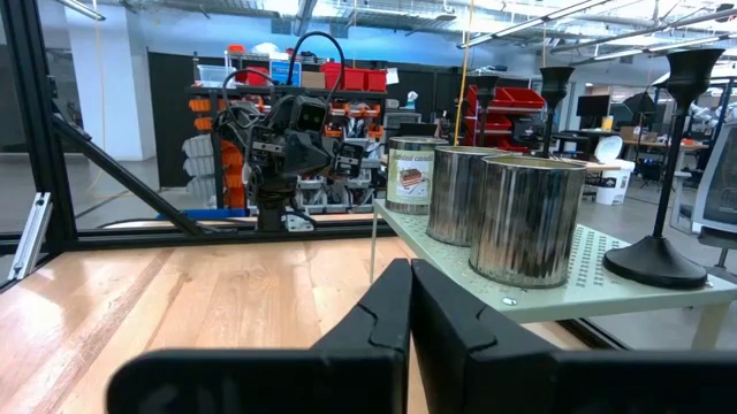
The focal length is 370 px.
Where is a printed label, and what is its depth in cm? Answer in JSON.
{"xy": [410, 162], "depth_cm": 43.5}
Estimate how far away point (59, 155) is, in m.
0.629
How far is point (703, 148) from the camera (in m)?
5.177
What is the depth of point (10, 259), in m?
0.615
